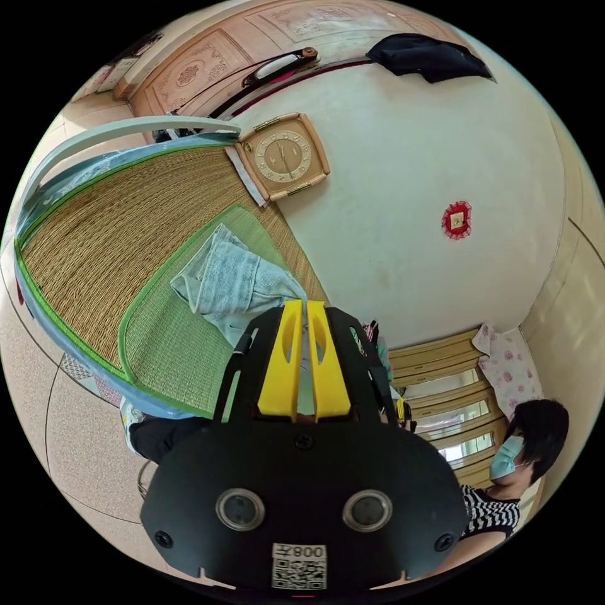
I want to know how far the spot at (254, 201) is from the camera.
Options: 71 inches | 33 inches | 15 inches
33 inches
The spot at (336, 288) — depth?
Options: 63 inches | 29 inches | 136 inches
63 inches
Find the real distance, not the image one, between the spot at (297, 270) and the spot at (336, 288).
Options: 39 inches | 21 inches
21 inches
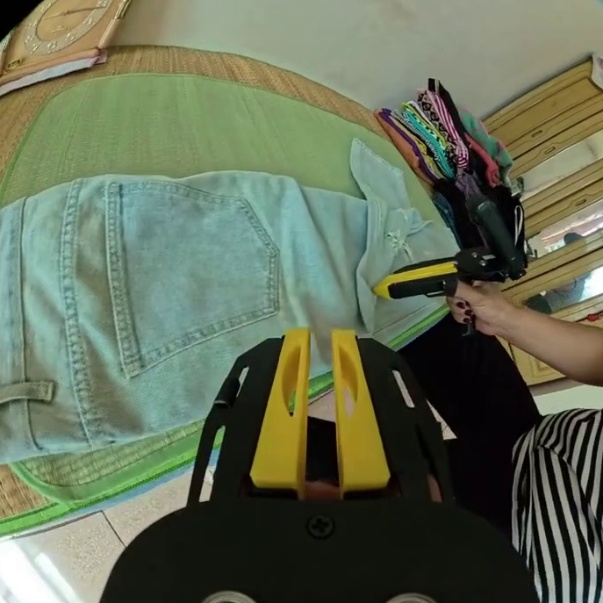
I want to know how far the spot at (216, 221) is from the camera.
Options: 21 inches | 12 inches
12 inches
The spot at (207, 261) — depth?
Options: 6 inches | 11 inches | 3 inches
11 inches
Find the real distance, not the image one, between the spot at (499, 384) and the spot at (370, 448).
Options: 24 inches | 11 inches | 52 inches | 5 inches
24 inches
